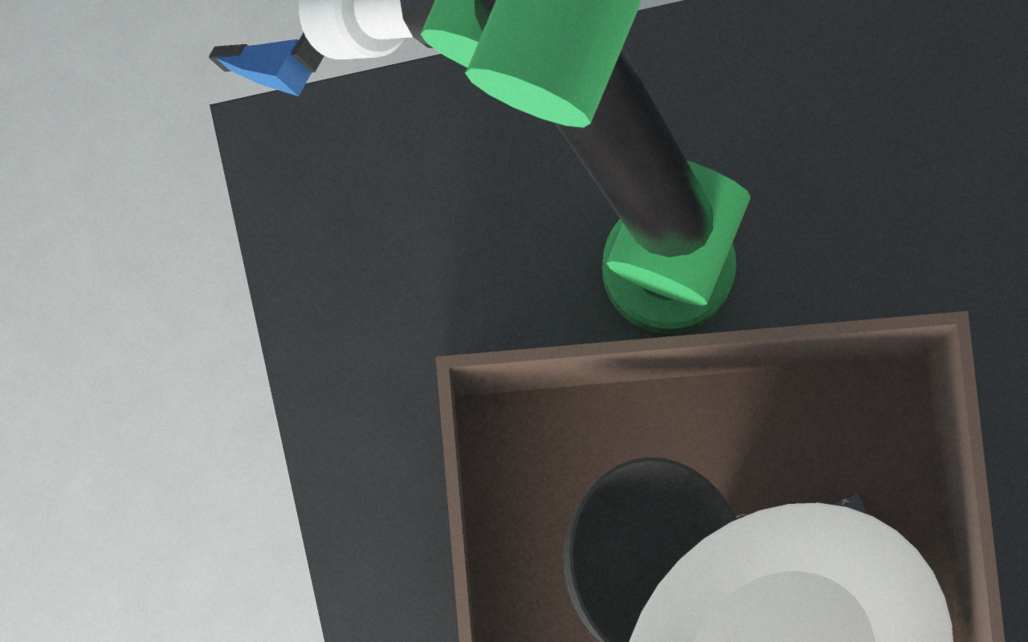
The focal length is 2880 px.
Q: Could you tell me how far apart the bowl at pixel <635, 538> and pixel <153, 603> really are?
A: Straight line: 1.04 meters.
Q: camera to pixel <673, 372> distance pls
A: Maybe 2.29 meters.
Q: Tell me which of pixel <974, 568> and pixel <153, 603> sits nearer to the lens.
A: It's pixel <974, 568>.
